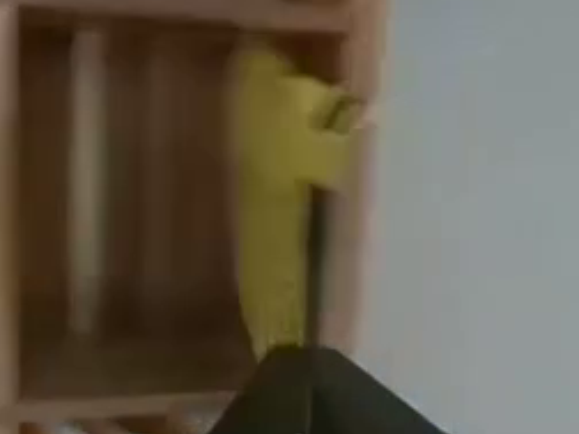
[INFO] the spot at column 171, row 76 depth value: 18 centimeters
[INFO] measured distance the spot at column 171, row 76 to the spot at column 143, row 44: 1 centimeter
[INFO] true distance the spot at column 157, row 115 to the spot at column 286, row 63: 4 centimeters
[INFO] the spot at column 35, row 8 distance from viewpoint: 13 centimeters
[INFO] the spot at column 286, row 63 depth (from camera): 15 centimeters
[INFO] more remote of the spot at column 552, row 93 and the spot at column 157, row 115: the spot at column 552, row 93
